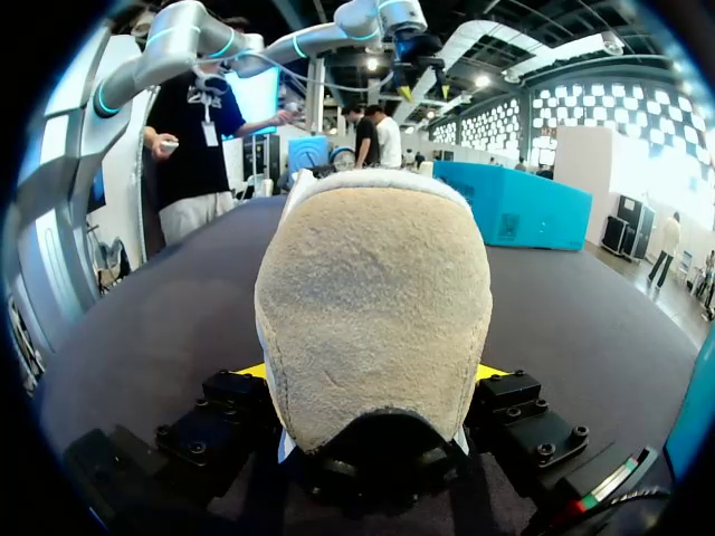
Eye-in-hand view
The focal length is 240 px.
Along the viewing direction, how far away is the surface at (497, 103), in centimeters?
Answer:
478.4cm
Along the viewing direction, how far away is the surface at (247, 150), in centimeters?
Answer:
368.7cm
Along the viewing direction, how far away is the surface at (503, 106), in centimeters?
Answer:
468.5cm
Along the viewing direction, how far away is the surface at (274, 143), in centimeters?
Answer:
414.3cm
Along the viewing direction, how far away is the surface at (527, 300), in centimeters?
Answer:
22.3cm
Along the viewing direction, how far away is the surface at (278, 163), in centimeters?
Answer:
434.5cm
